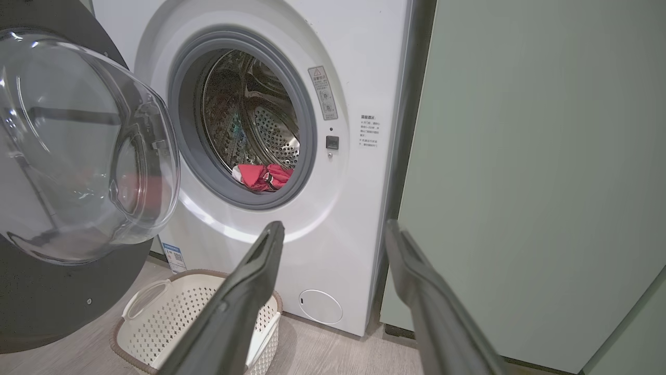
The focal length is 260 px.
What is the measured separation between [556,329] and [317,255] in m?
0.493

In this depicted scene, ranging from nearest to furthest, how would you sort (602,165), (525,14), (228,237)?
(525,14)
(602,165)
(228,237)

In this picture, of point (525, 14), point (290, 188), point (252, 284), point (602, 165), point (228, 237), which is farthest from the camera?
point (228, 237)

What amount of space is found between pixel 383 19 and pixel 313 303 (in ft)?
1.939

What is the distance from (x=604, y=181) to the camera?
1.148 feet

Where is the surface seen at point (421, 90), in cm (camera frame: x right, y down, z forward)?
(13.4, -18.2, 38.6)

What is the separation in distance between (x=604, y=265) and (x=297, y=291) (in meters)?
0.597

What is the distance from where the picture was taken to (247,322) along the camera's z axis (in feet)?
0.235

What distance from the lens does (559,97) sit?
0.326 m

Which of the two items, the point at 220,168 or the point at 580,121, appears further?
the point at 220,168

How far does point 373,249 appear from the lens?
1.661ft

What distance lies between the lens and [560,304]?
452mm

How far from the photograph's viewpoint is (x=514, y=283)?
459 mm

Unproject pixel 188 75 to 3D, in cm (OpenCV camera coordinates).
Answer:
(-29.1, -27.0, 50.3)

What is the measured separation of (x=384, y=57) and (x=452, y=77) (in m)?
0.099

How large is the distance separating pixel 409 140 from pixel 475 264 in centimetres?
25.9

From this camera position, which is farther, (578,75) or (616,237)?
(616,237)

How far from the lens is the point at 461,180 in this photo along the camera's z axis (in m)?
0.411

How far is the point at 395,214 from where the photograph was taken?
0.499m

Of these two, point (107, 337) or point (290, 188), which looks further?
point (107, 337)

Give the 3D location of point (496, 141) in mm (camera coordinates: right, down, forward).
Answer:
(241, -100, 371)

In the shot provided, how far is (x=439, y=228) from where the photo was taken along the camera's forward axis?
0.459 meters

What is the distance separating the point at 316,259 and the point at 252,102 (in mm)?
572
